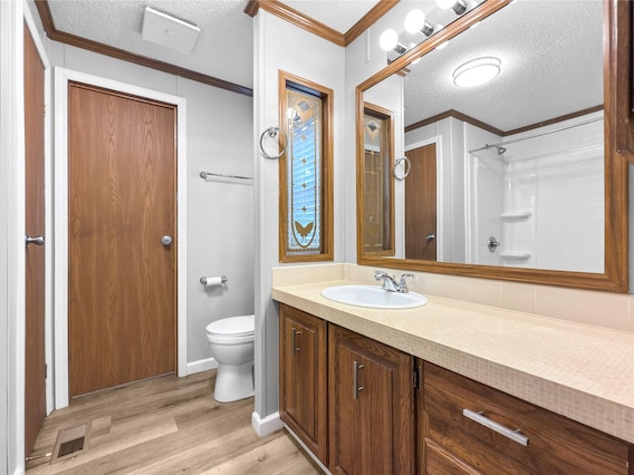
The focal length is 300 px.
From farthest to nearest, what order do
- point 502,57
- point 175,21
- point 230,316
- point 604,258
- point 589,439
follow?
1. point 230,316
2. point 175,21
3. point 502,57
4. point 604,258
5. point 589,439

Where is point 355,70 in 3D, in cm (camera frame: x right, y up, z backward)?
(24, 105, -190)

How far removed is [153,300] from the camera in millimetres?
2234

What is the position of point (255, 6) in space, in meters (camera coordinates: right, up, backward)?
(-0.34, 1.27, -1.67)

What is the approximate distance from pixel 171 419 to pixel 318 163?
1767mm

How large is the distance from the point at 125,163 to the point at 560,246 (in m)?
2.52

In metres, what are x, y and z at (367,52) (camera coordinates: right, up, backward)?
(0.31, 1.11, -1.81)

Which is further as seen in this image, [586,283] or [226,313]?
[226,313]

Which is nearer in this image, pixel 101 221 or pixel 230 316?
pixel 101 221

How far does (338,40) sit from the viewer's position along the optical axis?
6.38ft

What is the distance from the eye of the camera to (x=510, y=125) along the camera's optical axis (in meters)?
1.21

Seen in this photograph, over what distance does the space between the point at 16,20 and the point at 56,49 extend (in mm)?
899

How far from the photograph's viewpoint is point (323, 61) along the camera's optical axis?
1892mm

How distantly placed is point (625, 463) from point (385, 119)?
1636 mm

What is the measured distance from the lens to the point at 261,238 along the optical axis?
1.64m

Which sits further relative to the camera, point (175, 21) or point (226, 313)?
point (226, 313)

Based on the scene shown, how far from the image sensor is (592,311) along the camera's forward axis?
0.98 m

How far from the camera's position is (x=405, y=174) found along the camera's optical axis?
1669mm

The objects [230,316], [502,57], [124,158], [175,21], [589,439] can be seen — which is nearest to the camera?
[589,439]

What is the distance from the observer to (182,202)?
2.30 meters

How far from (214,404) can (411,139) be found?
2000mm

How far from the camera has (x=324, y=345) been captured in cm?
129

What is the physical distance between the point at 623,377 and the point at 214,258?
2.35 meters
